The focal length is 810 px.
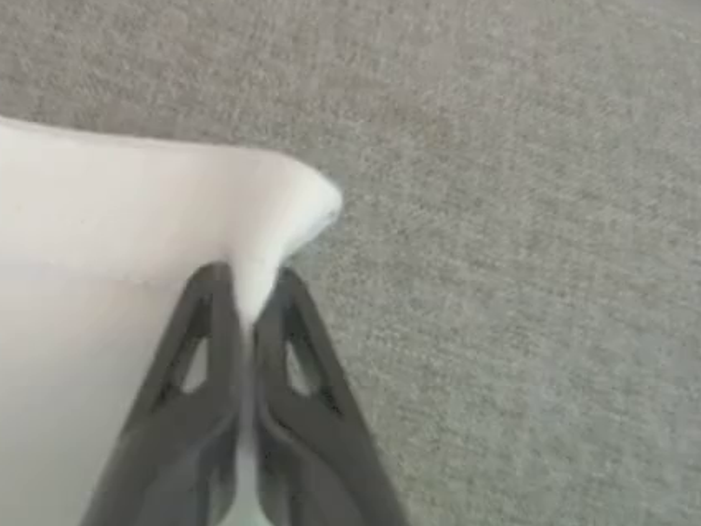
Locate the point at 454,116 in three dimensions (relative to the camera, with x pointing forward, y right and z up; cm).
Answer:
(12.5, 1.5, 2.2)

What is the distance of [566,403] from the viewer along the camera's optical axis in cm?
12.1

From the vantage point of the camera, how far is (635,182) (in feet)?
0.433

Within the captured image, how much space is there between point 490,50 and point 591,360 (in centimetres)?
4.9

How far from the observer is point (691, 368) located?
5.03 inches

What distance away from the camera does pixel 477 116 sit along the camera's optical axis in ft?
0.415

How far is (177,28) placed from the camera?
0.115 meters

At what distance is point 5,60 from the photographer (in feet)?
0.350

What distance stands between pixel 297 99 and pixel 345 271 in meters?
0.026

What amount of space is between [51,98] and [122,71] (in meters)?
0.011

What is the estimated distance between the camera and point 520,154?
127mm

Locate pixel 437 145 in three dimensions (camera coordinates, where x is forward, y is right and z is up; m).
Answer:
(0.123, 0.013, 0.017)

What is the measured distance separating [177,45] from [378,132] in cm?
3.2

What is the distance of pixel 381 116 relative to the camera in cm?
12.2

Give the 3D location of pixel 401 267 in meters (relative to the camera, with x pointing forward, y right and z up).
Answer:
(0.117, 0.007, -0.001)

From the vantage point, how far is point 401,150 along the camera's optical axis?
121 mm

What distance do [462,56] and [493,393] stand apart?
0.168 ft
